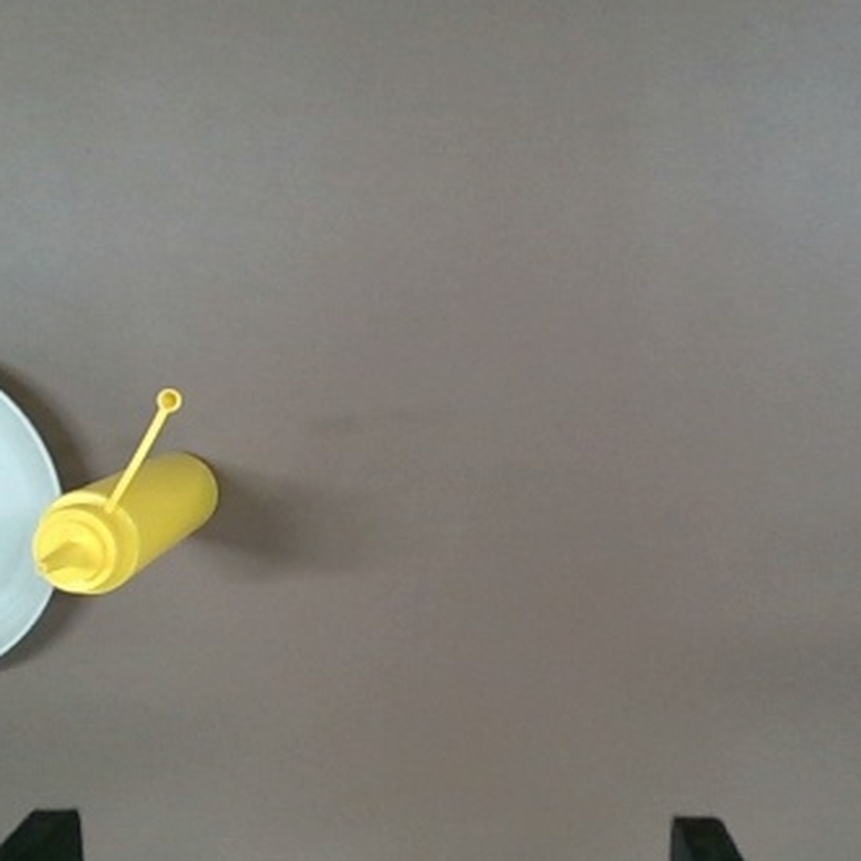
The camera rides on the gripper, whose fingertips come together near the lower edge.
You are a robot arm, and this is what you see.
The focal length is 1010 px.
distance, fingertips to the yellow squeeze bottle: 30.6 centimeters
